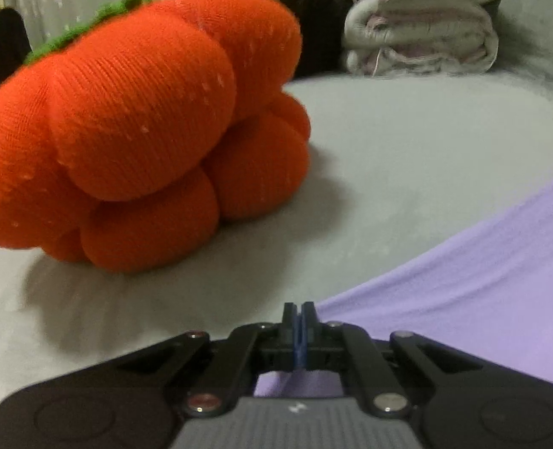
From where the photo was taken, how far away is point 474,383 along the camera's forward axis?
5.7 centimetres

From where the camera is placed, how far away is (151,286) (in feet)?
0.825

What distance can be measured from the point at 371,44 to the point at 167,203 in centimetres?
76.8

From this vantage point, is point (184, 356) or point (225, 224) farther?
point (225, 224)

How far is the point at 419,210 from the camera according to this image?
27.6 cm

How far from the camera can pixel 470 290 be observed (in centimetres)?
19.3

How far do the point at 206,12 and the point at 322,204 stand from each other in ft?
0.675

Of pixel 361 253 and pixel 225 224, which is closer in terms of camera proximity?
pixel 361 253

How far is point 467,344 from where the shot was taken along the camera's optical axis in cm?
16.0

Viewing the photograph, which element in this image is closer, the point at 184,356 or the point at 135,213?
the point at 184,356

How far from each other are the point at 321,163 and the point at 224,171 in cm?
15.1

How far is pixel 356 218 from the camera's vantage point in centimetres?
28.3

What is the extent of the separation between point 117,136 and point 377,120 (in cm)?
43.7

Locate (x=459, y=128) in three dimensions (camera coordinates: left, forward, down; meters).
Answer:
(-0.288, 0.427, -0.156)

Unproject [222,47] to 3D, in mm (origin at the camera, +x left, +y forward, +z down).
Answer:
(37, 183, -116)

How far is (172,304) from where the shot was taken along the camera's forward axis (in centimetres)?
23.0

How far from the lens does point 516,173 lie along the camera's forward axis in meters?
0.303

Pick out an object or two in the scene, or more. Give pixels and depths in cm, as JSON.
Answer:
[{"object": "lilac garment", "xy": [513, 283], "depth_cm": 18.6}, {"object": "grey bed sheet", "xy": [385, 155], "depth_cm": 37.9}, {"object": "big orange plush pumpkin", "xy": [130, 126], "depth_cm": 15.5}]
